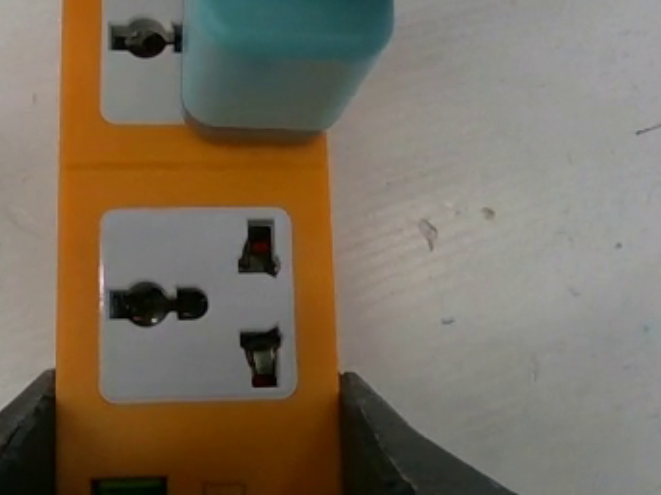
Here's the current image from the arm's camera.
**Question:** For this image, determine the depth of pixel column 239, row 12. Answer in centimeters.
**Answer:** 8.8 centimeters, roughly.

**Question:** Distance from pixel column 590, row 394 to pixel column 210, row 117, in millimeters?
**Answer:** roughly 109 millimeters

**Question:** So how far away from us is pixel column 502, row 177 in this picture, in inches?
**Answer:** 7.0 inches, roughly.

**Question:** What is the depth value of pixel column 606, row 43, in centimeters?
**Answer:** I'd estimate 19.2 centimeters.

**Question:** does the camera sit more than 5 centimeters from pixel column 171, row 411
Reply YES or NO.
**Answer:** YES

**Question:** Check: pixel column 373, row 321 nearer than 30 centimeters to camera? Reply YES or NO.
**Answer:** YES

